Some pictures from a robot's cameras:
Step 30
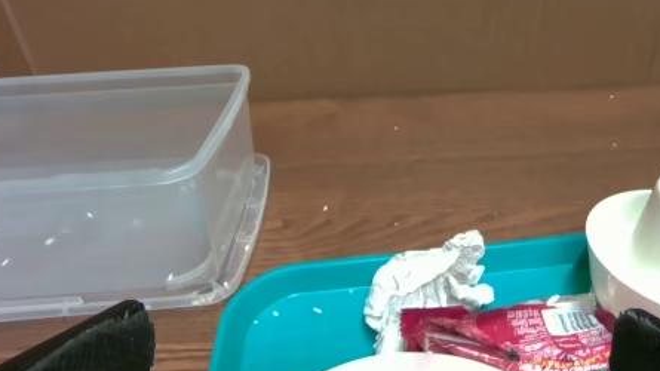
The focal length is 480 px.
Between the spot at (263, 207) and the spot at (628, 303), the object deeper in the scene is the spot at (263, 207).
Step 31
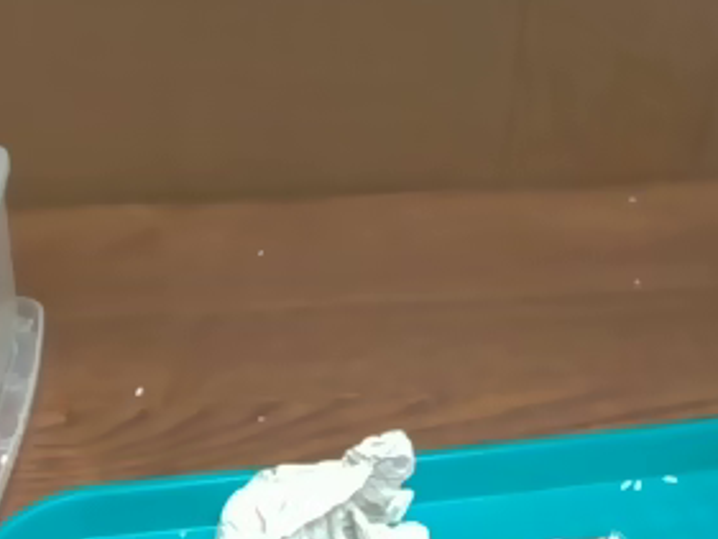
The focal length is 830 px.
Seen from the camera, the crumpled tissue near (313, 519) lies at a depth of 28 cm.
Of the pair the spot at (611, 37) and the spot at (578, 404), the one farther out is the spot at (611, 37).
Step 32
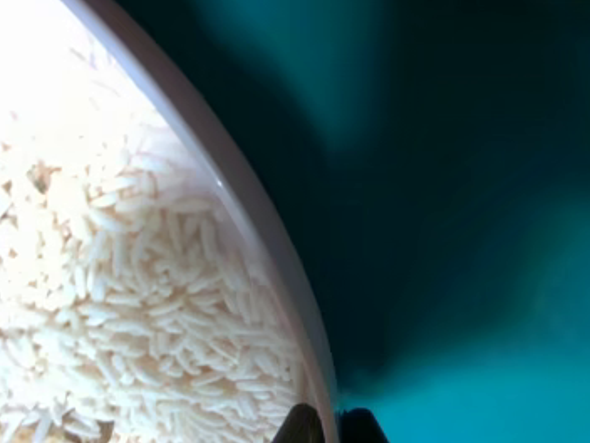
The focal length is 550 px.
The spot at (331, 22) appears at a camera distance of 7 cm.
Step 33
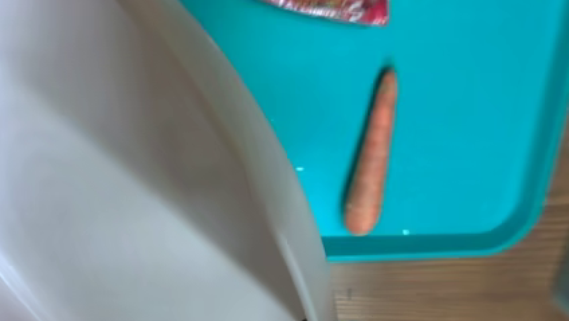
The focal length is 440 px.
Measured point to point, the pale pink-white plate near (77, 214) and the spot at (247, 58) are 20 cm apart.
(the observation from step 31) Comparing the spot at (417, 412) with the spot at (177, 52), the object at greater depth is the spot at (177, 52).
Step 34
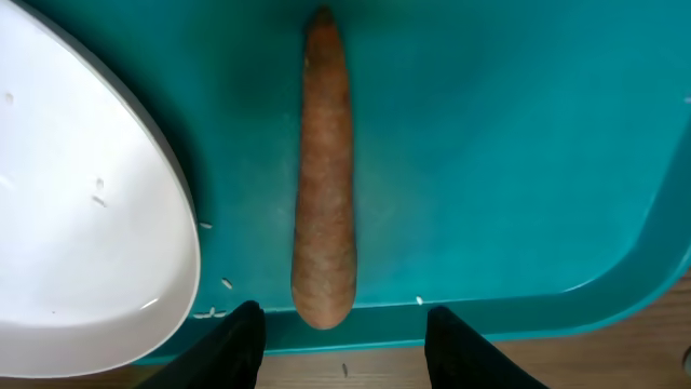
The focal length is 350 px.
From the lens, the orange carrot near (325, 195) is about 12 cm away.
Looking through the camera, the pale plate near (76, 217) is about 15 cm away.
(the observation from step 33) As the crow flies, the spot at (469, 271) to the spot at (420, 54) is 21 cm.
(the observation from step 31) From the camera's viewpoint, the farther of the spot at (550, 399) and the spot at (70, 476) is the spot at (550, 399).
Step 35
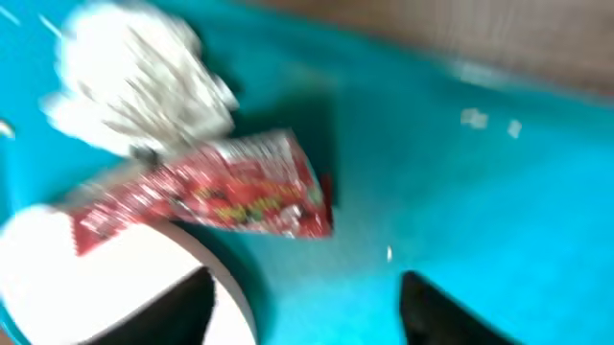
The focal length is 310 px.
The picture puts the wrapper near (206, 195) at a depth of 15 cm.
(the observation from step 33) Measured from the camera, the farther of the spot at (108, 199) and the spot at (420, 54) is the spot at (420, 54).
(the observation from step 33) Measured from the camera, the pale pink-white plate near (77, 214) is 14 cm away.
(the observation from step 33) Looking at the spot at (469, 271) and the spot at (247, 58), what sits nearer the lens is the spot at (247, 58).
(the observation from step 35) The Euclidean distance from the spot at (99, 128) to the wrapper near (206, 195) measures 5 cm.
